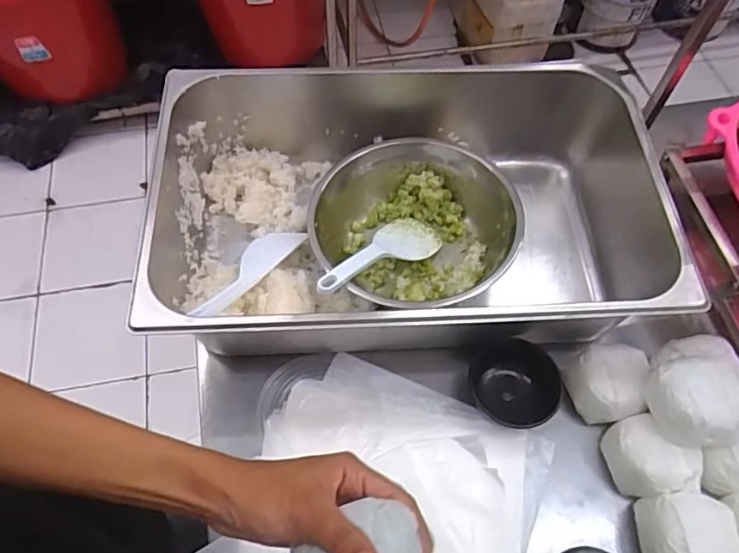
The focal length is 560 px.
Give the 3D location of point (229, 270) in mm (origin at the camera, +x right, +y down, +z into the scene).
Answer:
(-164, -7, 649)

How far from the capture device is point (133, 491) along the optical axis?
1.153 ft

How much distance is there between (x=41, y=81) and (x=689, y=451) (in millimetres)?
1885

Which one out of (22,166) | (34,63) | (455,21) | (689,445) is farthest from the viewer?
(455,21)

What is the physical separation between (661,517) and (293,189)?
0.530 metres

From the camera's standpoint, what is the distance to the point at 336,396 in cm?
60.0

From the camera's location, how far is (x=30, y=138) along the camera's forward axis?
1.754 metres

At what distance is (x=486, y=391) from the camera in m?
0.597

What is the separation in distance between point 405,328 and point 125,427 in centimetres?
24.1

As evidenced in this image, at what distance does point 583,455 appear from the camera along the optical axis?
580mm

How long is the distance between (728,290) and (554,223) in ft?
0.677

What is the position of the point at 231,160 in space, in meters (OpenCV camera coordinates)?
(-0.174, -0.147, 0.705)

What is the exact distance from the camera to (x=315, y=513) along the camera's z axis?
0.329 metres

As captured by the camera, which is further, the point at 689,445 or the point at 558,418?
the point at 558,418

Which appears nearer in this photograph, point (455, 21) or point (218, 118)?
point (218, 118)

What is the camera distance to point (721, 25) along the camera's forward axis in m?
2.120

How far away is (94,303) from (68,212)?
0.377m

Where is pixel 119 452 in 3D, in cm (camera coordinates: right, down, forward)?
(-15.9, 11.2, 35.5)

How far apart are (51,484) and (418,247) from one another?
433 mm

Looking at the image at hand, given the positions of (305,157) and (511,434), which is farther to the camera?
(305,157)

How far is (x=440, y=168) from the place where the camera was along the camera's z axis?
688mm

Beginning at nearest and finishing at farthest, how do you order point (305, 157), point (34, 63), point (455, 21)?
point (305, 157) → point (34, 63) → point (455, 21)

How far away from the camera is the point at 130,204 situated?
1761 mm
